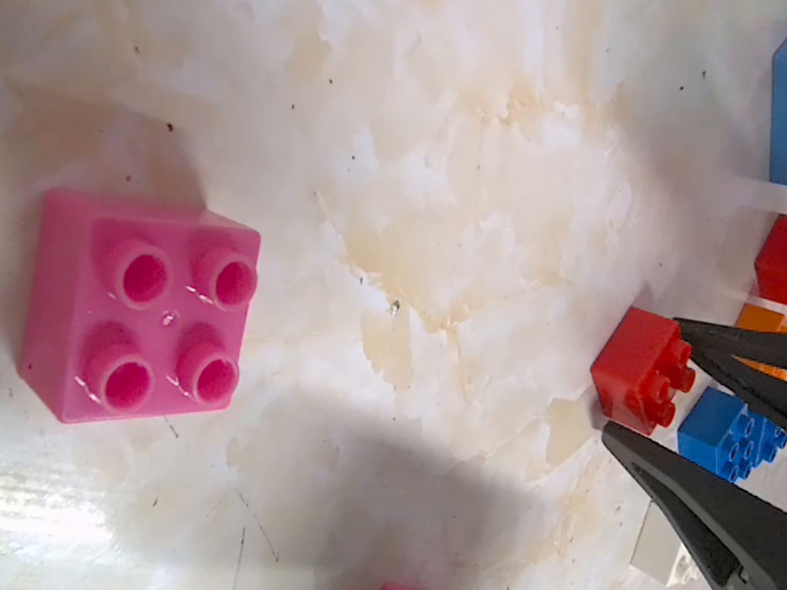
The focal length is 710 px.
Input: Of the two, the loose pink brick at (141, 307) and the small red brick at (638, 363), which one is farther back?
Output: Of the loose pink brick at (141, 307) and the small red brick at (638, 363), the one farther from the camera is the small red brick.
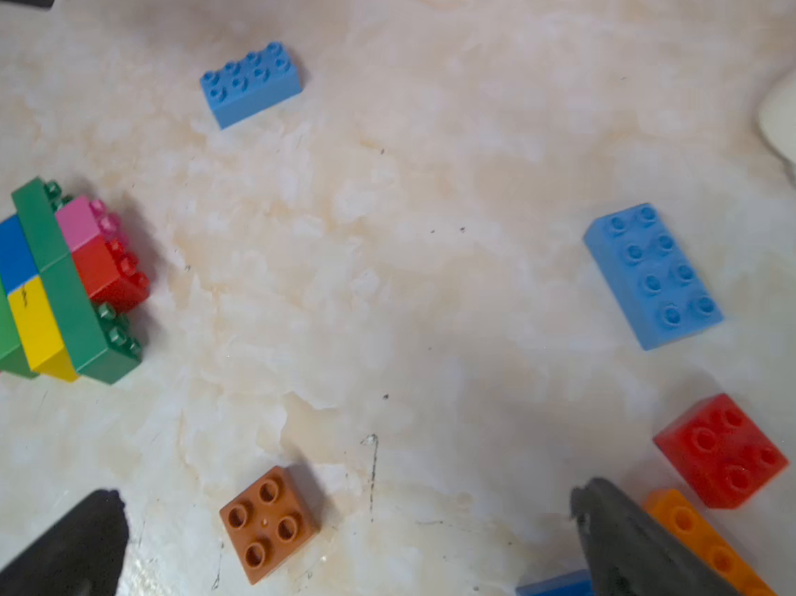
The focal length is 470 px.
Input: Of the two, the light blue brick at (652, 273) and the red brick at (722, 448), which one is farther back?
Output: Of the light blue brick at (652, 273) and the red brick at (722, 448), the one farther from the camera is the light blue brick.
